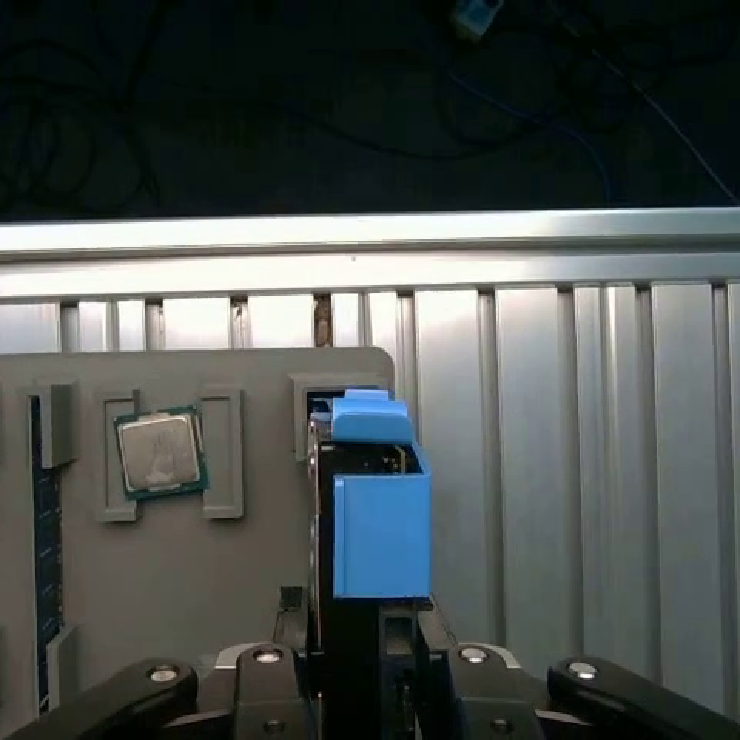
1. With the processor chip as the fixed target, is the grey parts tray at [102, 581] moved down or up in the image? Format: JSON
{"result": "up"}
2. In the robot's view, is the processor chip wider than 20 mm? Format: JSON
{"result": true}
